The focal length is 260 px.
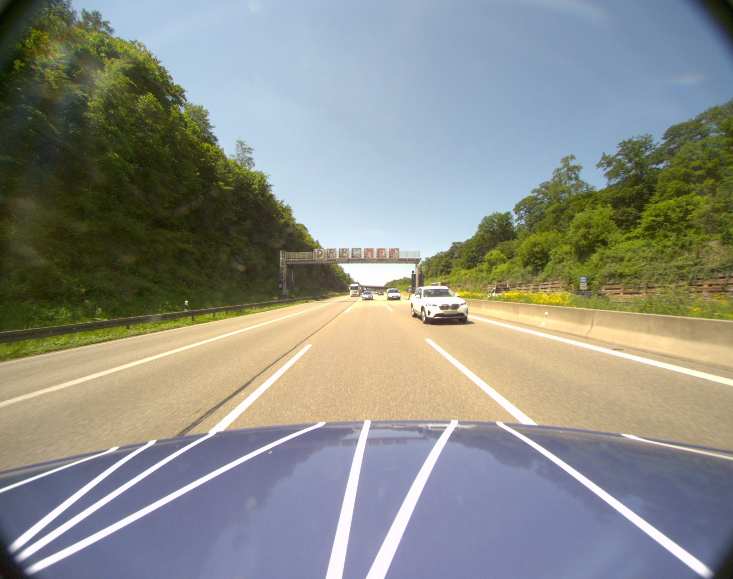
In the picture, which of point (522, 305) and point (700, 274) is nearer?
point (522, 305)

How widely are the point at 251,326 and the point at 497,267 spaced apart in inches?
2404

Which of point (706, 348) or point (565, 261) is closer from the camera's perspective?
point (706, 348)

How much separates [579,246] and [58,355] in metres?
49.9

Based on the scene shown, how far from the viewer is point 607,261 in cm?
3254

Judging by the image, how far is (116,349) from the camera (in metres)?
8.46

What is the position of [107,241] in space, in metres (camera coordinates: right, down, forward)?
(-20.61, -4.04, 20.33)

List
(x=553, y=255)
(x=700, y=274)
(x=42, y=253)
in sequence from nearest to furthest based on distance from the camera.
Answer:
(x=42, y=253), (x=700, y=274), (x=553, y=255)

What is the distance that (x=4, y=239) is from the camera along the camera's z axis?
1222 cm

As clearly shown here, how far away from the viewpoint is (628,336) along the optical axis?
19.9ft

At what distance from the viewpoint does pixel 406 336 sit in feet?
30.0

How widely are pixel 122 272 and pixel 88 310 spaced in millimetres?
7688

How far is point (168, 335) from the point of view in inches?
442

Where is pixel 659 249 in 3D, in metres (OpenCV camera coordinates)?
(30.19, -4.43, 26.66)

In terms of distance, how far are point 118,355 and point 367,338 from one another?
7.49 m

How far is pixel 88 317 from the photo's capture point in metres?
12.5

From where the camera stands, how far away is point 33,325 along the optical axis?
10370mm

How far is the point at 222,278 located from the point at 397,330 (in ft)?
88.3

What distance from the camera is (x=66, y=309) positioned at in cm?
1188

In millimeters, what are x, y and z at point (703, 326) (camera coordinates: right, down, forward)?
(6478, 654, 4969)

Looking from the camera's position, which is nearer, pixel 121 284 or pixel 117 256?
pixel 121 284

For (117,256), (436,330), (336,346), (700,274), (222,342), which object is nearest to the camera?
(336,346)

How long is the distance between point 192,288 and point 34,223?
9.58 m
